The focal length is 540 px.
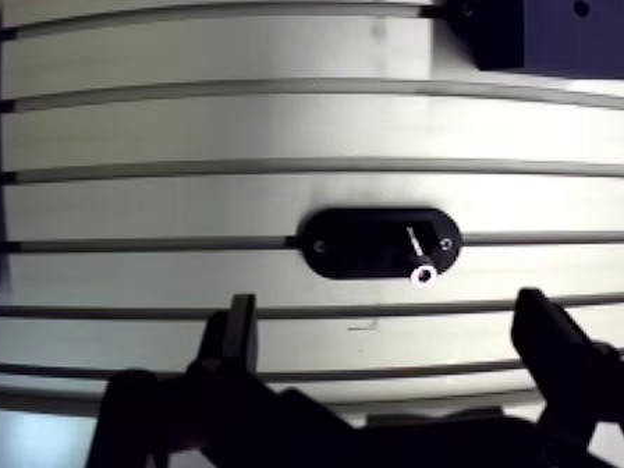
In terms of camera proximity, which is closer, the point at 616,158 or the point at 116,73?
the point at 116,73

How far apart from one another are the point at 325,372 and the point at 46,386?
0.22 meters

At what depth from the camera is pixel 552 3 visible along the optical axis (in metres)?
0.25

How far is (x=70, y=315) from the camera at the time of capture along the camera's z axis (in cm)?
35.6

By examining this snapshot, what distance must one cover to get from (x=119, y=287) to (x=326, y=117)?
0.18 metres

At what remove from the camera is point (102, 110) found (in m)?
0.32

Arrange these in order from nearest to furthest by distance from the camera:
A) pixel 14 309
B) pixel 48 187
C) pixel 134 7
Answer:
pixel 134 7
pixel 48 187
pixel 14 309

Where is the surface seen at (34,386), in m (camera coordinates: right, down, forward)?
(-0.218, 0.120, 0.368)

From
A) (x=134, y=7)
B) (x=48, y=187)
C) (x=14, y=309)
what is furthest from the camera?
(x=14, y=309)

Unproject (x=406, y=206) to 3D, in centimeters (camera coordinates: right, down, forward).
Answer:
(6.1, -1.8, 34.5)

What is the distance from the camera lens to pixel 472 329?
371 mm

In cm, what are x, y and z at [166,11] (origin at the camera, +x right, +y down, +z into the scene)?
(-9.1, -14.2, 31.0)

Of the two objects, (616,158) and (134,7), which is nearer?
(134,7)

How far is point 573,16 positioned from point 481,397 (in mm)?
281

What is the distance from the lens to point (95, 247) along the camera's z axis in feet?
1.14

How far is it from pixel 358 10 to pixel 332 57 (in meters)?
0.04

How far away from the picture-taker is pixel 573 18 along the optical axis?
9.81 inches

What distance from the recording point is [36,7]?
0.30 meters

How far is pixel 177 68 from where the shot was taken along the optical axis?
314mm

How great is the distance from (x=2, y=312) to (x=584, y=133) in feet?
1.47

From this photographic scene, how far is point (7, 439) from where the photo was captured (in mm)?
364

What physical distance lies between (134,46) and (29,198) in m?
0.13

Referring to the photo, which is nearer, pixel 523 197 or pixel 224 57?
pixel 224 57
